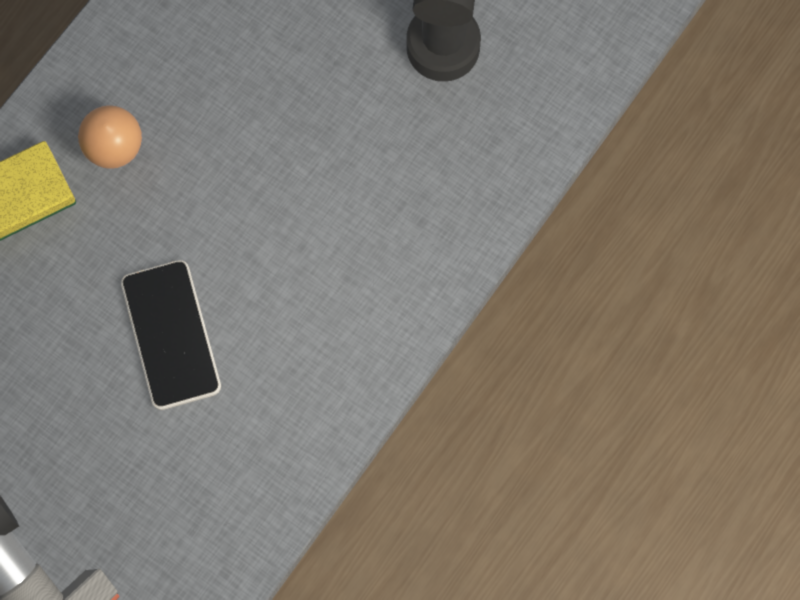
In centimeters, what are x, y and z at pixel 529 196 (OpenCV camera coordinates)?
(13.9, -11.1, 197.3)

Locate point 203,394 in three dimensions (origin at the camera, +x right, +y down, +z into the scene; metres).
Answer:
(-0.203, 0.098, 1.904)

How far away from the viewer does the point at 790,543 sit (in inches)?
106.98

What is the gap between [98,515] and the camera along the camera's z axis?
73.92 inches

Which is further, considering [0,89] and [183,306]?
[0,89]

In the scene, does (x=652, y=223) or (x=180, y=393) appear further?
(x=652, y=223)

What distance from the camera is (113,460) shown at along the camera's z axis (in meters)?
1.894

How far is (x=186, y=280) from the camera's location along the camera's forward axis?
1.939 metres

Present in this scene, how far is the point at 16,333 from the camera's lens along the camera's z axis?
1932 millimetres

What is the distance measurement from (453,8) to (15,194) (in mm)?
505

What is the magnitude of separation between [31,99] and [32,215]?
0.474 ft

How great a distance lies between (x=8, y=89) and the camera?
292.4cm

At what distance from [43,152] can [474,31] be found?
479 millimetres

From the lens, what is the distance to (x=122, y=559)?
6.118 feet

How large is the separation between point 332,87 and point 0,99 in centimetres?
107.1

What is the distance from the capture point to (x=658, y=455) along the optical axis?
275.5 centimetres

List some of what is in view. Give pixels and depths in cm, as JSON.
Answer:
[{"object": "ball", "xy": [109, 137], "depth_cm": 192.5}]
